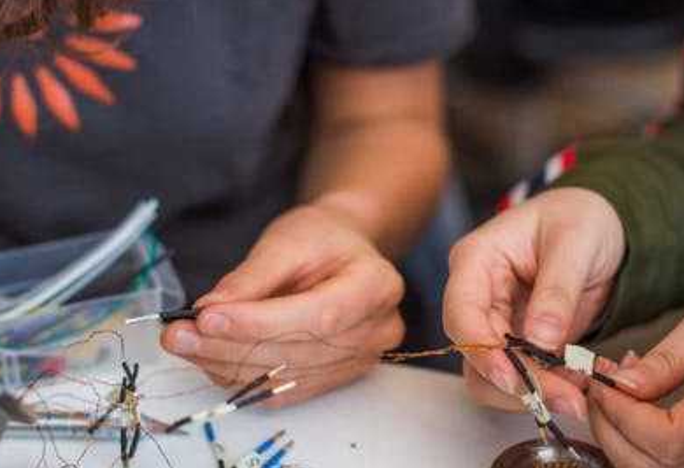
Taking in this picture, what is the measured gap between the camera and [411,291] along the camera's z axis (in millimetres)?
1080

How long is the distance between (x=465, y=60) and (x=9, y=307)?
166 centimetres

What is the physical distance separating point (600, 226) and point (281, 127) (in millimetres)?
434

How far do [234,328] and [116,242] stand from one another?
0.16 m

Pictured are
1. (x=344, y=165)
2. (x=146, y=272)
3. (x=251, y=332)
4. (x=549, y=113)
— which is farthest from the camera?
(x=549, y=113)

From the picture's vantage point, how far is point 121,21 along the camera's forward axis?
96 centimetres

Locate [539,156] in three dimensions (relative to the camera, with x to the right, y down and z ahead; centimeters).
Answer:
(40, -16, 245)

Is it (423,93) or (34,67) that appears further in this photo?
(423,93)

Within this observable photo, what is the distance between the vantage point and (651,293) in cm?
77

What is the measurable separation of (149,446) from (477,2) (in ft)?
5.18

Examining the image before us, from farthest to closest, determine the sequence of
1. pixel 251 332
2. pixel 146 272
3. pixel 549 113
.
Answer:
pixel 549 113 > pixel 146 272 > pixel 251 332

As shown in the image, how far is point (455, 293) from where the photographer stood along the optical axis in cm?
72

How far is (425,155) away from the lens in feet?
3.64

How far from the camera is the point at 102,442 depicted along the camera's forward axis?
0.72m

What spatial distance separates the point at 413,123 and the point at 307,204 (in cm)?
16

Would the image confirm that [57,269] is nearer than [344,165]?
Yes

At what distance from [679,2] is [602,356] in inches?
60.6

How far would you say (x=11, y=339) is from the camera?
794 millimetres

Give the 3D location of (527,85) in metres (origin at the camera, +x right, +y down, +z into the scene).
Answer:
(0.36, -0.29, 2.35)

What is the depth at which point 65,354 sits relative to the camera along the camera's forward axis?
0.78 metres

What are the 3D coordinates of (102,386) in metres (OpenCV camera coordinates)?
(-0.15, 0.09, 0.75)

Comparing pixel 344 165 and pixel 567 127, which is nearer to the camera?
pixel 344 165

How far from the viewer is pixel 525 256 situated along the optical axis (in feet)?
2.48
